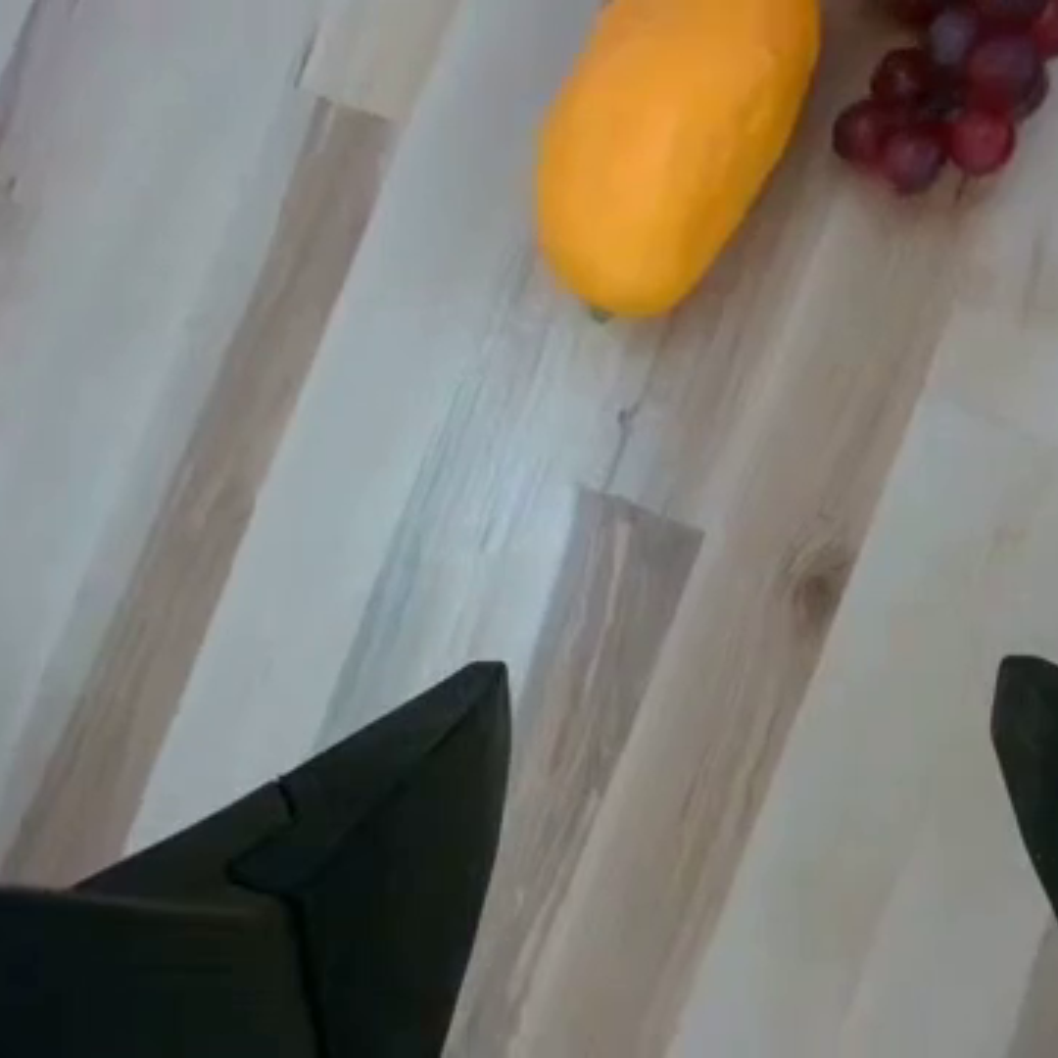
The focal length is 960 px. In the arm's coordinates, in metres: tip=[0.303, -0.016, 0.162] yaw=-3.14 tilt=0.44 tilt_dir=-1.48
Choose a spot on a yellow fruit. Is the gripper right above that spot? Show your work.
Yellow fruit: at (671, 148)
Going straight down, the gripper lands at: (725, 655)
Offset right in the picture ≈ -0.013 m
Offset up in the picture ≈ 0.131 m
Picture right, in the arm's axes = (cos(yaw), sin(yaw)) = (cos(-3.14), sin(-3.14)) = (-1.000, -0.002)
Picture up, in the arm's axes = (-sin(yaw), cos(yaw)) = (0.002, -1.000)
Move = offset right * picture right + offset up * picture up = -0.013 * (-1.000, -0.002) + 0.131 * (0.002, -1.000) = (0.013, -0.131) m
New position = tip + move = (0.303, -0.016) + (0.013, -0.131) = (0.316, -0.147) m
Distance to move = sqrt(0.013^2 + (-0.131)^2) = 0.132 m
Lined up (within 0.02 m)? 0.132 >= 0.02, so no
